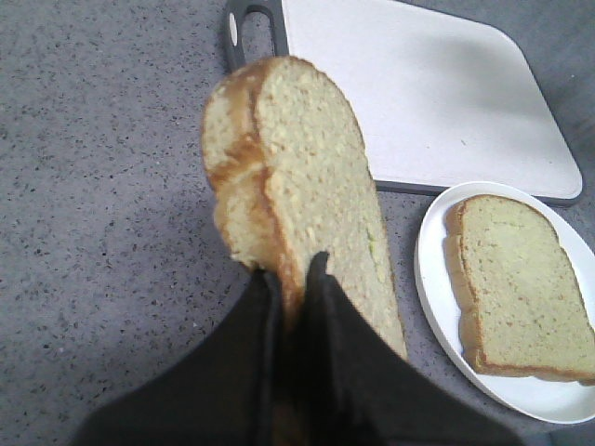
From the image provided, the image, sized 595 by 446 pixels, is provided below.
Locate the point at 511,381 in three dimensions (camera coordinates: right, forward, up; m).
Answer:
(0.146, 0.315, -0.123)

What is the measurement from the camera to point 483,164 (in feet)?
1.375

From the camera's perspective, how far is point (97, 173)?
0.952ft

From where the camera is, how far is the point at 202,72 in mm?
363

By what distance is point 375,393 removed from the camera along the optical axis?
6.7 centimetres

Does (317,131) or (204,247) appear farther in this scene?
(204,247)

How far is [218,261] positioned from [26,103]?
0.527ft

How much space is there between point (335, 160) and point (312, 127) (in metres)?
0.014

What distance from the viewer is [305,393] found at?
0.106m

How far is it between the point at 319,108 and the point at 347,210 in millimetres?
35

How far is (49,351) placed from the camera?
233 mm

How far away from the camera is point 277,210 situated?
0.388ft

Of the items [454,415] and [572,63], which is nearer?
[454,415]

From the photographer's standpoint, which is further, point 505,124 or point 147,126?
point 505,124

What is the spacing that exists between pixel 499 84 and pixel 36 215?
0.455 metres

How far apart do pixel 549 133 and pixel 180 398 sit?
512 millimetres

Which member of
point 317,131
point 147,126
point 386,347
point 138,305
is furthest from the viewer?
point 147,126

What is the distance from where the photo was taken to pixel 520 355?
308 millimetres

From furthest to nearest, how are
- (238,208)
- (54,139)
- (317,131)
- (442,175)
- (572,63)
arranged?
(572,63), (442,175), (54,139), (317,131), (238,208)

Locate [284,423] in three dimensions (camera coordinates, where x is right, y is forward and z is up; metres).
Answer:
(-0.003, 0.104, -0.050)

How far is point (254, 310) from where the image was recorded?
0.097 m

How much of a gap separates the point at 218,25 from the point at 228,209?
0.317 metres

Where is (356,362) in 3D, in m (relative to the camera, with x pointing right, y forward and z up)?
(0.010, 0.077, -0.027)
